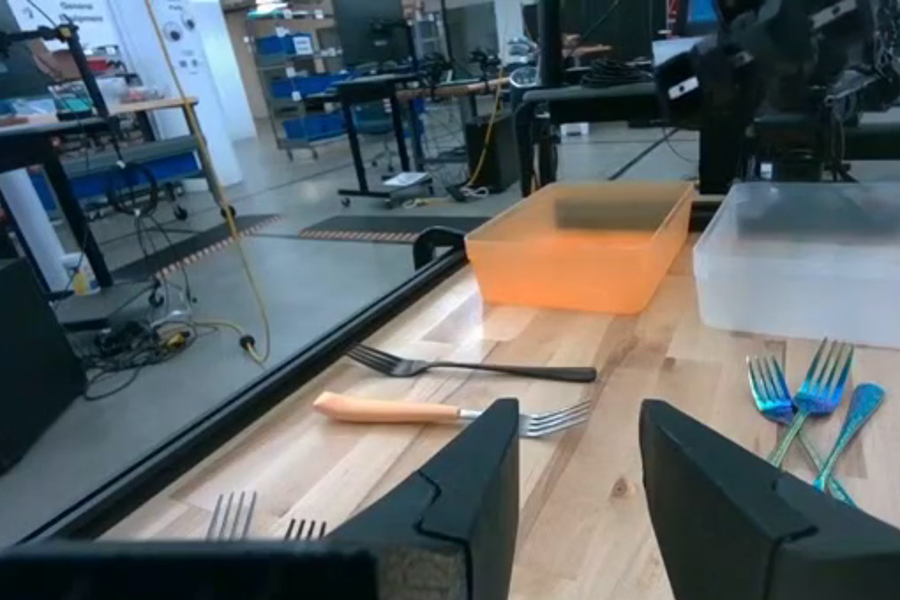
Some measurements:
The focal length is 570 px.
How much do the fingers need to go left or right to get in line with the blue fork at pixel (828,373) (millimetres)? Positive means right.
201
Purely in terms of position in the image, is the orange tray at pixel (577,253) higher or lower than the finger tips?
higher
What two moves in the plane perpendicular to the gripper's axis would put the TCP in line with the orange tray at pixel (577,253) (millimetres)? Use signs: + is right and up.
(32, -61)
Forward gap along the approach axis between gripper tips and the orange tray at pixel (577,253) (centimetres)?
41
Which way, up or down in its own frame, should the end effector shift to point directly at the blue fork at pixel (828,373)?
down
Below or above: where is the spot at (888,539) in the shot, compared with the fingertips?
below
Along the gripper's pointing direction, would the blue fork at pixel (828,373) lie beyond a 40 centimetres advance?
no
